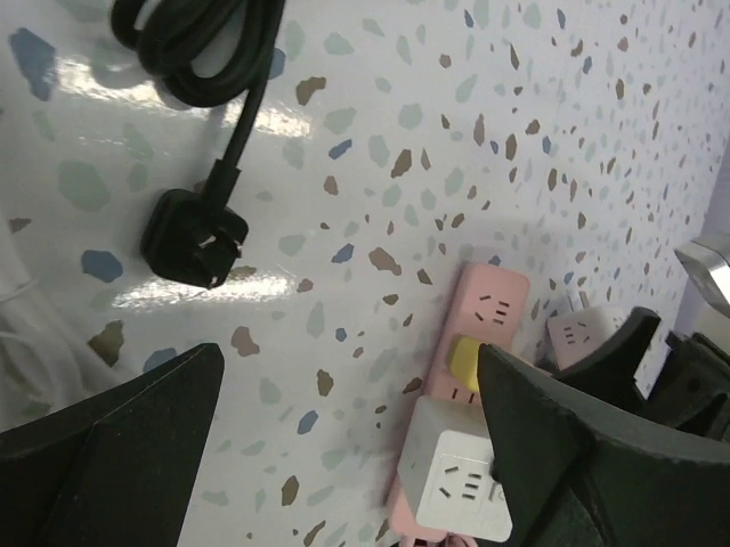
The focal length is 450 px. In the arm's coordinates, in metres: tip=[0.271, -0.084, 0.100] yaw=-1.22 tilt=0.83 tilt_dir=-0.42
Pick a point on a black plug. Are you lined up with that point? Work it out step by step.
Black plug: pixel (194, 236)
Where the gripper would land if it went straight down: (241, 285)
Offset right in the image ≈ -0.027 m
Offset up in the image ≈ 0.031 m
Image right, in the arm's axes = (cos(yaw), sin(yaw)) = (cos(-1.22), sin(-1.22)) = (0.344, -0.939)
Image up, in the arm's axes = (-sin(yaw), cos(yaw)) = (0.939, 0.344)
Move = offset right × image right + offset up × image up = -0.027 × (0.344, -0.939) + 0.031 × (0.939, 0.344) = (0.020, 0.036) m
Goal = tip + move = (0.271, -0.084) + (0.020, 0.036) = (0.291, -0.048) m
Distance to move = √(0.020² + 0.036²) = 0.041 m
Lined up (within 0.02 m)? 0.041 ≥ 0.02, so no
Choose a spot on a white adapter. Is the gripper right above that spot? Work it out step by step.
White adapter: pixel (454, 496)
Where the gripper would land if it went straight down: (241, 285)
Offset right in the image ≈ 0.091 m
Offset up in the image ≈ -0.128 m
Image right, in the arm's axes = (cos(yaw), sin(yaw)) = (cos(-1.22), sin(-1.22)) = (0.344, -0.939)
Image up, in the arm's axes = (-sin(yaw), cos(yaw)) = (0.939, 0.344)
Move = offset right × image right + offset up × image up = 0.091 × (0.344, -0.939) + (-0.128) × (0.939, 0.344) = (-0.089, -0.129) m
Goal = tip + move = (0.271, -0.084) + (-0.089, -0.129) = (0.182, -0.213) m
Distance to move = √((-0.089)² + (-0.129)²) = 0.157 m
Lined up (within 0.02 m)? 0.157 ≥ 0.02, so no
